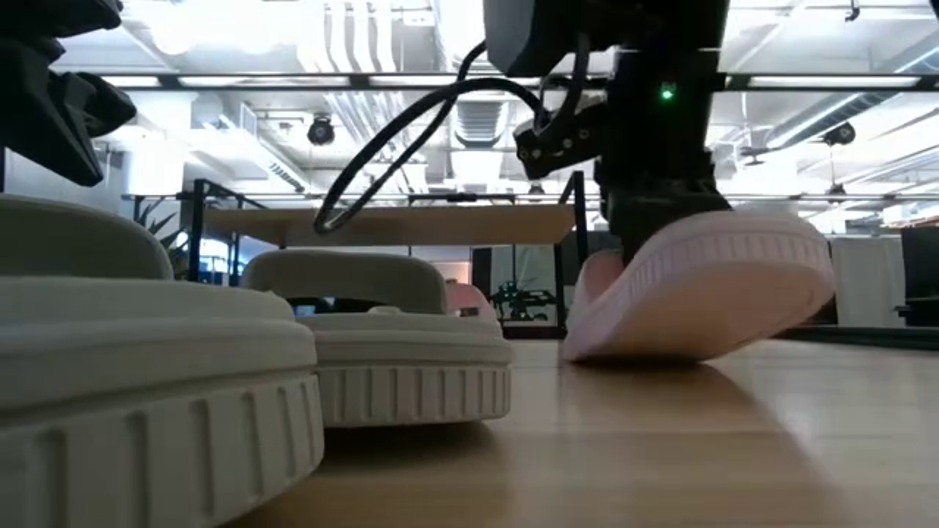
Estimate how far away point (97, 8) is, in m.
0.31
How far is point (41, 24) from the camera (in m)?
0.30
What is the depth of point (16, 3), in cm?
28.3
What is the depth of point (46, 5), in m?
0.29
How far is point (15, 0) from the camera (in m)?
0.28
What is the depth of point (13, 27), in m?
0.29
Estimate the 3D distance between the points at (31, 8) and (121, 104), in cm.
8.7
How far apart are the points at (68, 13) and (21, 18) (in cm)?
2.4
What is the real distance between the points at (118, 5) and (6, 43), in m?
0.09
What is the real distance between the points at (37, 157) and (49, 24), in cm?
9.4
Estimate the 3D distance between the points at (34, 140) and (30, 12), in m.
0.08
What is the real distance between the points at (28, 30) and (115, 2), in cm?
5.4
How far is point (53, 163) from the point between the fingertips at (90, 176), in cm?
1.8
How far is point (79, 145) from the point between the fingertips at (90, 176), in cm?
1.9
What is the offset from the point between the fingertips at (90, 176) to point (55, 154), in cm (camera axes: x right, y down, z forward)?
-1.3, -1.1, -1.0
